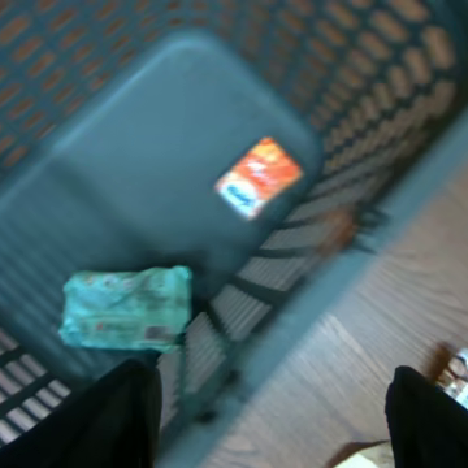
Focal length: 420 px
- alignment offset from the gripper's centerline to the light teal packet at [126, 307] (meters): left by 0.131; down by 0.156
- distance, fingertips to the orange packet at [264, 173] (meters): 0.345
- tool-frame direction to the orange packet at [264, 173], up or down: down
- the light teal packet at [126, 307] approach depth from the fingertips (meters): 0.245
